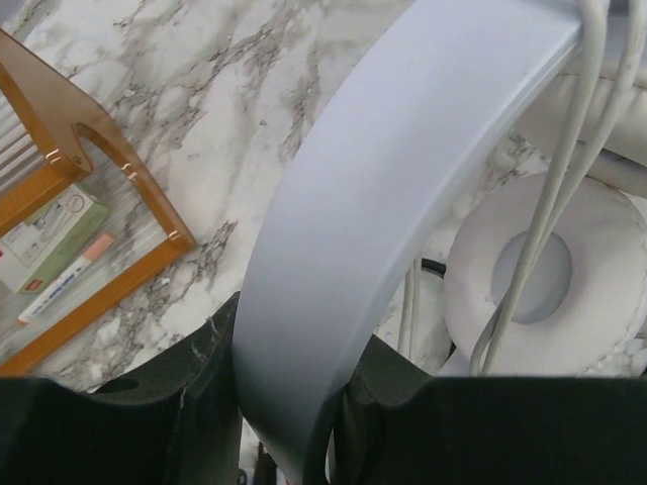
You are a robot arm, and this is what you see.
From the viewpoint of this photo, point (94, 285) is 0.426 m away.
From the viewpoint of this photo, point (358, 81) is 0.081 m away.
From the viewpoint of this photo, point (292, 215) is 0.083 m away.
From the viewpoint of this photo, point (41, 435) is 0.033 m away.
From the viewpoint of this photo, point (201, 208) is 0.437 m away.
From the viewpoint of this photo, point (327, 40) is 0.450 m away.
